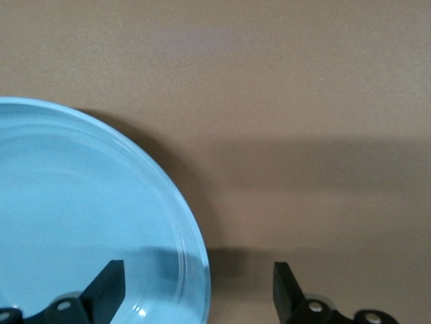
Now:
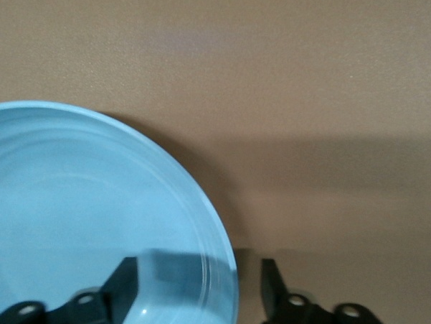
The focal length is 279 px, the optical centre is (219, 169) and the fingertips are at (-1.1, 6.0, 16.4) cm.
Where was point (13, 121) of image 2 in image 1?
out of view
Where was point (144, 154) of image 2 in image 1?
[121, 150]
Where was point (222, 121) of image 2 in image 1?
[199, 119]
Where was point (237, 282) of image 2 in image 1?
[209, 277]
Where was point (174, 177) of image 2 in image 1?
[150, 173]
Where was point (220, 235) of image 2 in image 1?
[194, 233]
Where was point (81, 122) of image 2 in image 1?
[60, 119]
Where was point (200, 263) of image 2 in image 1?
[176, 258]
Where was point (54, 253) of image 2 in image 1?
[34, 248]
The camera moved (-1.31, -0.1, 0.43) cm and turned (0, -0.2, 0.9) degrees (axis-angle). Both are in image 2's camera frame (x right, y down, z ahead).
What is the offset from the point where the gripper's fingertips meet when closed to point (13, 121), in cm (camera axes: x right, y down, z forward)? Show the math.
Same point in image 1: out of view, so can't triangulate
Depth ≈ 14.6 cm
Right of the camera ≈ -11.0 cm
Down from the camera ≈ -2.5 cm
From the fingertips = (right, down, depth) − fingertips = (-11.0, -2.5, 14.6) − (-1.1, 6.0, 16.4) = (-9.9, -8.5, -1.8) cm
Between the fingers? no
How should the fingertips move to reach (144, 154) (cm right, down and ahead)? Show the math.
Same point in image 1: (121, 150)
Lens distortion: small
Without the rotation = (121, 150) rotated by (0, 0.2, -0.9) degrees = (122, 152)
Parallax in x = 122 − 144 = -22 px
Pixels from centre = 122 − 219 = -97 px
Depth = (focal length × move right − pixels from centre × move ahead) / parallax = (279 × (-1.31) − (-97) × 0.43) / (-22) = (-365.49 − (-41.71)) / (-22) = -323.78 / (-22) = 14.7 cm
Right of the camera = (x − centre x) × depth / focal length = (144 − 219) × 14.7 / 279 = -4.0 cm
Down from the camera = (y − centre y) × depth / focal length = (154 − 169) × 14.7 / 279 = -0.8 cm
From the fingertips = (right, down, depth) − fingertips = (-4.0, -0.8, 14.7) − (-1.1, 6.0, 16.4) = (-2.9, -6.8, -1.7) cm
Between the fingers? no
